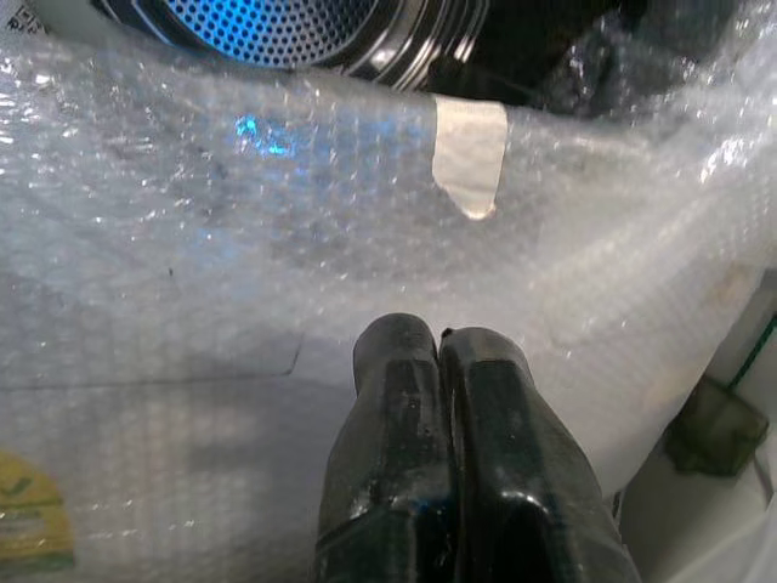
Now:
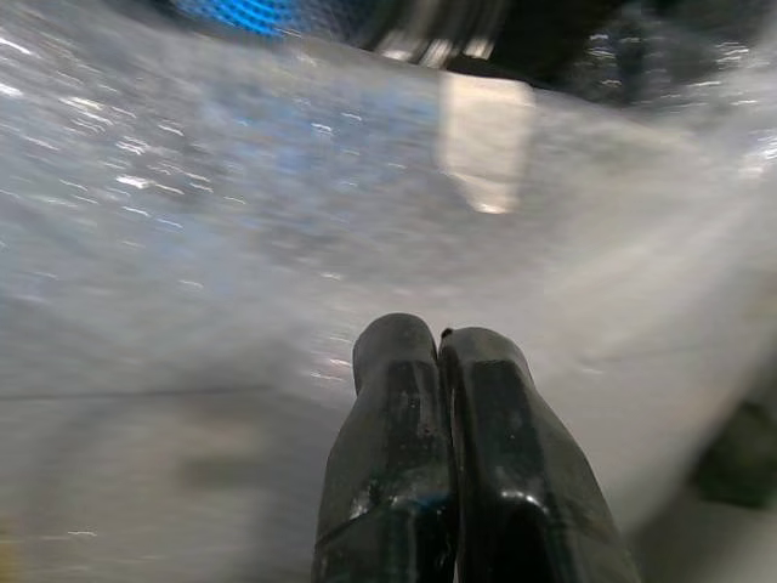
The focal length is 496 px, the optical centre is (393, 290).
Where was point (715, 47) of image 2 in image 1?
[670, 62]
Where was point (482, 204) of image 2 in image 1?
[469, 211]
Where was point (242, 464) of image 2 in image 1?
[264, 443]
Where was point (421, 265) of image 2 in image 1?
[417, 266]
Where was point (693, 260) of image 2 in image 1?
[656, 254]
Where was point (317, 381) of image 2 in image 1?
[329, 369]
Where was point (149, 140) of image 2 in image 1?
[185, 166]
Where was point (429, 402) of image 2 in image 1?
on the gripper
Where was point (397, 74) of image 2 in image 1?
[394, 102]
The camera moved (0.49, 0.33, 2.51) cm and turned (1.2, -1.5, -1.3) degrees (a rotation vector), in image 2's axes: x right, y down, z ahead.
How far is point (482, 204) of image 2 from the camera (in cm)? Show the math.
Match in image 1: (469, 211)
Lens distortion: small
Without the rotation = (469, 211) rotated by (-1.2, 1.5, 1.3) degrees = (484, 223)
Shift in y = 223 - 204 = 19 px
Pixels from centre = 223 - 290 = -67 px
Depth = (focal length × move down - pixels from centre × move ahead) / shift = (496 × 0.33 - (-67) × 2.51) / 19 = (163.68 - (-168.17)) / 19 = 331.85 / 19 = 17.5 cm
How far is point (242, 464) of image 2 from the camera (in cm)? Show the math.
Match in image 1: (264, 443)
Lens distortion: small
Without the rotation = (264, 443) rotated by (-1.2, 1.5, 1.3) degrees = (273, 451)
Shift in x = 273 - 242 = 31 px
Pixels from centre = 273 - 393 = -120 px
Depth = (focal length × move right - pixels from centre × move ahead) / shift = (496 × 0.49 - (-120) × 2.51) / 31 = (243.04 - (-301.2)) / 31 = 544.24 / 31 = 17.6 cm
